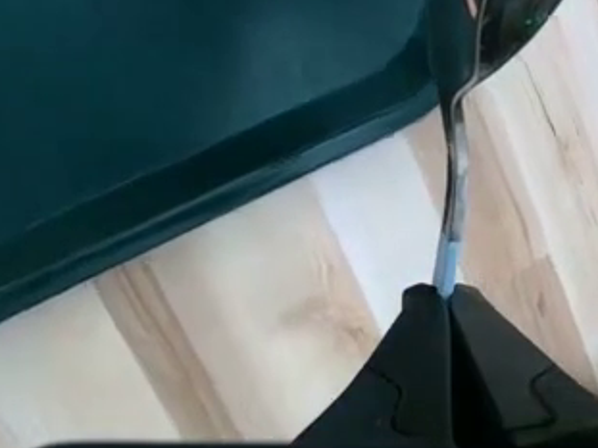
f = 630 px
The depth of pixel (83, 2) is twenty-two centimetres.
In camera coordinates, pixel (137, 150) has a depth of twenty-three centimetres.
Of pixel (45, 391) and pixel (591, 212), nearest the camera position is pixel (45, 391).
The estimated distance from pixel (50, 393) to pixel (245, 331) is seven centimetres.
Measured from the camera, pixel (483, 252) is twenty-seven centimetres away.
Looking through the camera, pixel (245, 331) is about twenty-five centimetres away.
